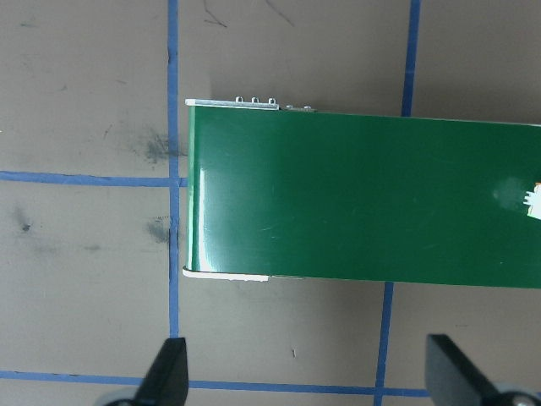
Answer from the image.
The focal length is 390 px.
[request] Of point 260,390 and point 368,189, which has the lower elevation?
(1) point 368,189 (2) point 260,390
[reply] 2
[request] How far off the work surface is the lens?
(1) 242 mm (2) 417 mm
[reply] 2
